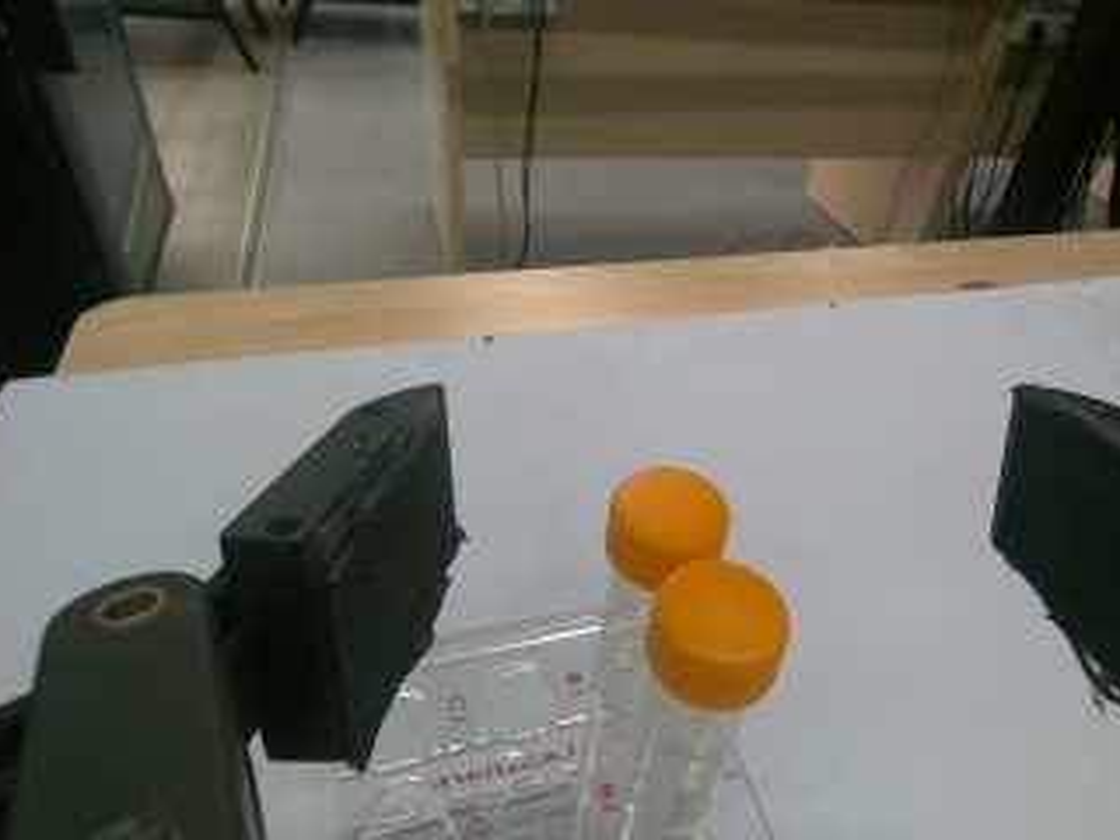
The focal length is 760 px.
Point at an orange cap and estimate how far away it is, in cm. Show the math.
Pixel: (715, 638)
Edges: (693, 706), (740, 566)
Size in the image = √((740 − 693)² + (706 − 566)²) = 148 px
True size ≈ 2.2 cm
Depth = focal length × true size / size in the image = 760 × 2.2 / 148 = 11.3 cm
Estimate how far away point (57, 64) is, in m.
1.06
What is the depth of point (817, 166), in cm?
234.6
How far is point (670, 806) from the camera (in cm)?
13.3
